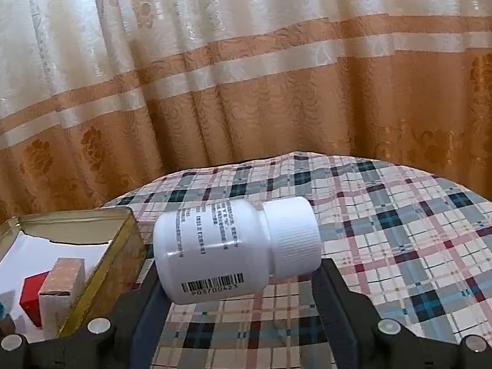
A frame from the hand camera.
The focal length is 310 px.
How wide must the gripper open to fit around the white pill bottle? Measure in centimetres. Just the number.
3.3
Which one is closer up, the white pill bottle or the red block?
white pill bottle
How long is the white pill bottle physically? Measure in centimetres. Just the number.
5.5
